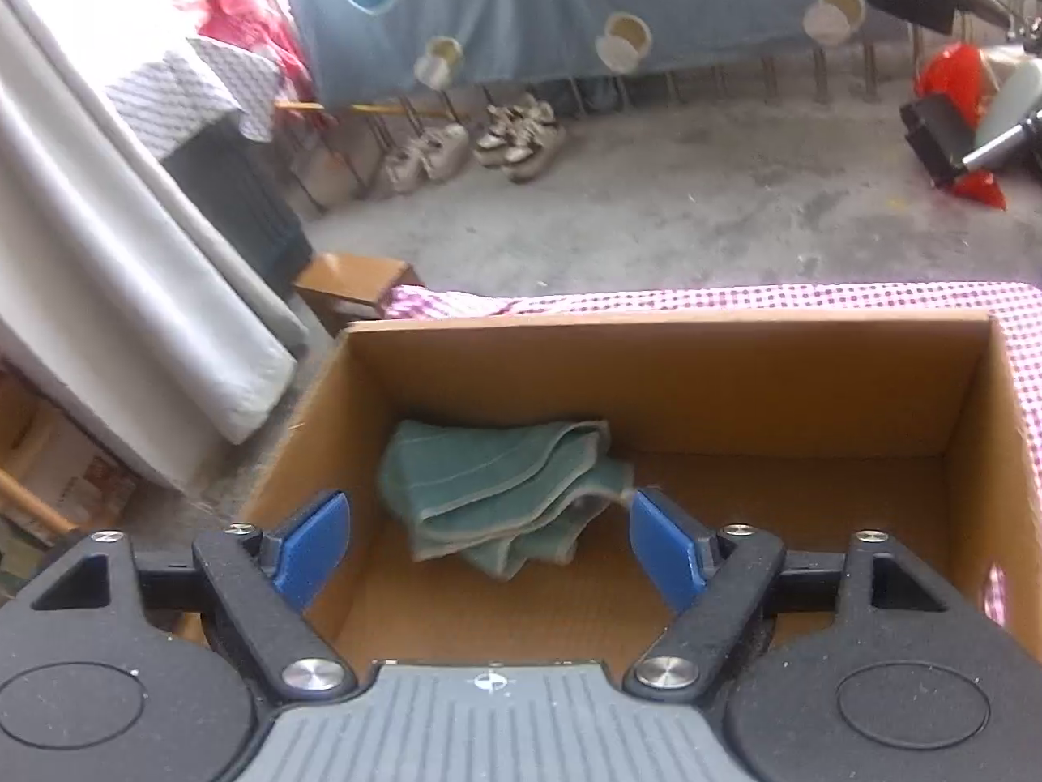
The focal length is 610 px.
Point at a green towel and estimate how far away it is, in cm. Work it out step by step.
Position in the image: (502, 498)
Opposite edges: (505, 429), (505, 579)
Apparent size = 579 - 429 = 150 px
Physical size ≈ 9.3 cm
Depth = focal length × physical size / apparent size = 610 × 9.3 / 150 = 37.8 cm
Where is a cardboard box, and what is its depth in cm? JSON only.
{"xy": [809, 425], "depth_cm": 29.7}
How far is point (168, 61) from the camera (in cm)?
115.9
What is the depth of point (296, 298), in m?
1.551
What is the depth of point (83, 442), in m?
1.180
